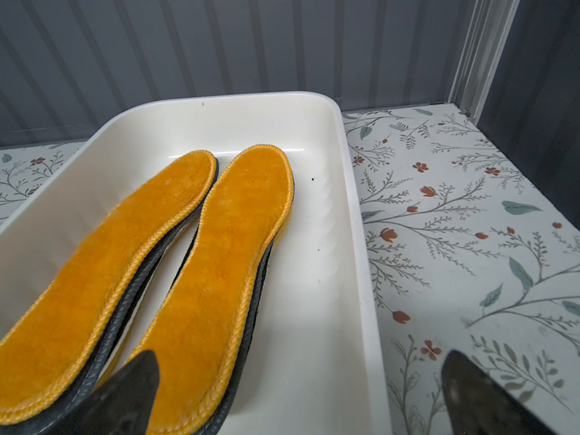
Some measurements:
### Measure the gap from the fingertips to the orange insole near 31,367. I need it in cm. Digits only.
17.4

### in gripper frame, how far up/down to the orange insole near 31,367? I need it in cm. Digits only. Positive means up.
-6.3

